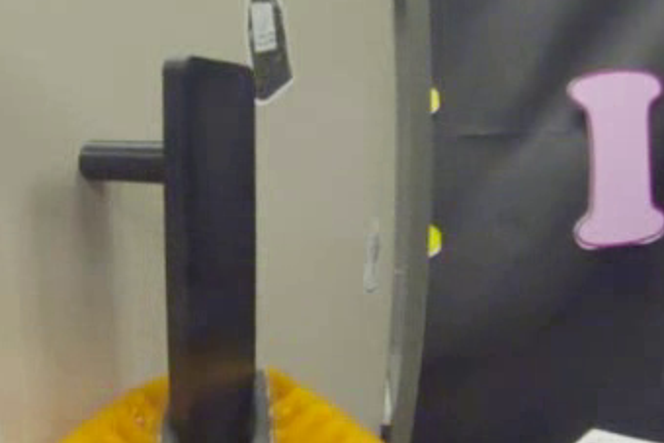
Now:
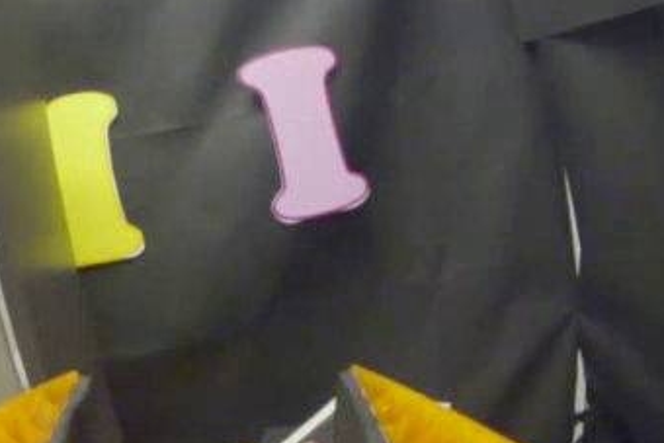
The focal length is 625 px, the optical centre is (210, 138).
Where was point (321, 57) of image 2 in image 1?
[648, 85]
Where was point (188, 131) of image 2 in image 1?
[507, 138]
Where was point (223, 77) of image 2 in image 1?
[551, 88]
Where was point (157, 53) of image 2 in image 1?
[487, 52]
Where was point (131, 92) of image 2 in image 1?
[456, 88]
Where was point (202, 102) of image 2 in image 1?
[525, 111]
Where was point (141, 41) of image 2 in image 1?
[473, 38]
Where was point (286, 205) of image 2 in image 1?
[588, 231]
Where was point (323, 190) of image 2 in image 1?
[625, 220]
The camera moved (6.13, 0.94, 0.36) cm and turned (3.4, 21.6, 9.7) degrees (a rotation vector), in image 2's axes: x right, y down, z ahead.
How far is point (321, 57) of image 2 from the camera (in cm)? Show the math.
Same point in image 1: (648, 85)
Lens distortion: too large to triangulate
Depth by eye ~ 44.2 cm
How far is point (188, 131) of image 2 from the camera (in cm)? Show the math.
Same point in image 1: (507, 138)
Lens distortion: too large to triangulate
Depth by eye ~ 44.8 cm
